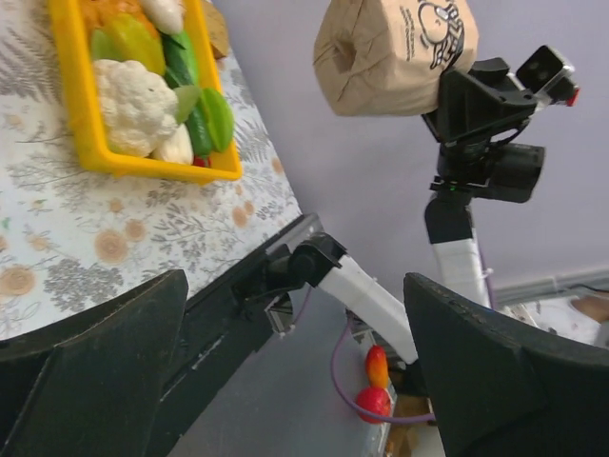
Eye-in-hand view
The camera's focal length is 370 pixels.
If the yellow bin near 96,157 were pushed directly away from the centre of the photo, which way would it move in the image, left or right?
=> Left
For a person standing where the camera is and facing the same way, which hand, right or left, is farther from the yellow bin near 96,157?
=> Right
